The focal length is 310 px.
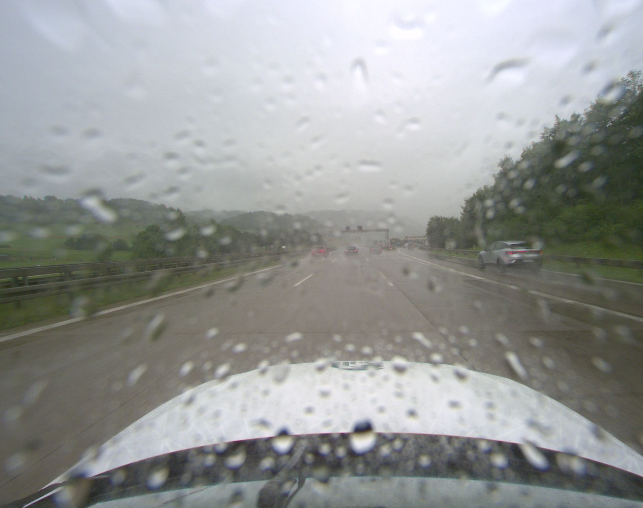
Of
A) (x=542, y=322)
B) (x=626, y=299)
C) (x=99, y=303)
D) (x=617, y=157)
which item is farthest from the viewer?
(x=617, y=157)

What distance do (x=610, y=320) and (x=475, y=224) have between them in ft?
147

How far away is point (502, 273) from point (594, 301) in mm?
7809

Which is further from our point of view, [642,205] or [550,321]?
[642,205]

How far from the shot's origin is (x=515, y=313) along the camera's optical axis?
6.37 metres

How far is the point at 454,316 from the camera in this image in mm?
6380

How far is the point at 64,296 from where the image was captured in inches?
336

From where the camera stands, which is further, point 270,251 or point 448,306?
point 270,251

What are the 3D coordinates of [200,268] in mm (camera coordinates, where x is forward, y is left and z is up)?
(16116, 5850, -705)

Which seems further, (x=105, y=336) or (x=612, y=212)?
(x=612, y=212)

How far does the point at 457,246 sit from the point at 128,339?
56.2 m

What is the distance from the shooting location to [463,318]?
20.8 ft

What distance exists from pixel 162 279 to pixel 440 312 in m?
10.8

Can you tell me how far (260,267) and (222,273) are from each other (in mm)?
6114

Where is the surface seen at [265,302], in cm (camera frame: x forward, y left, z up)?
(903, 151, -132)

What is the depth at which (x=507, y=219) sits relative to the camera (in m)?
36.7

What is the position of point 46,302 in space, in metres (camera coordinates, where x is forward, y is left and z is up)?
(9.07, 7.16, -1.24)

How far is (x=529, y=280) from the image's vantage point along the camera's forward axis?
39.0 feet

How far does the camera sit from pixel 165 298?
10730mm

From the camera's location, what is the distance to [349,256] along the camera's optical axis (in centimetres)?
3776

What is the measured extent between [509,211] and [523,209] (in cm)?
600

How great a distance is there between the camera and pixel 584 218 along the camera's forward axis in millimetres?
20432

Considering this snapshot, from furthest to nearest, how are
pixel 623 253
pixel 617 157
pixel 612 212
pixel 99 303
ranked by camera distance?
pixel 617 157 > pixel 612 212 > pixel 623 253 > pixel 99 303
